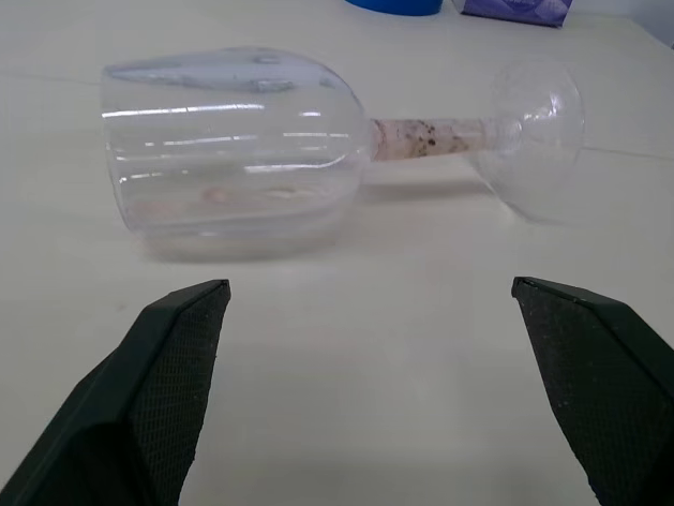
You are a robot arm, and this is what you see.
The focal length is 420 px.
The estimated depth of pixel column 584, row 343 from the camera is 77 millimetres.
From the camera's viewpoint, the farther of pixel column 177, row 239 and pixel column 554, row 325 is pixel column 177, row 239.
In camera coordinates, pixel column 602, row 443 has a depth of 71 millimetres.
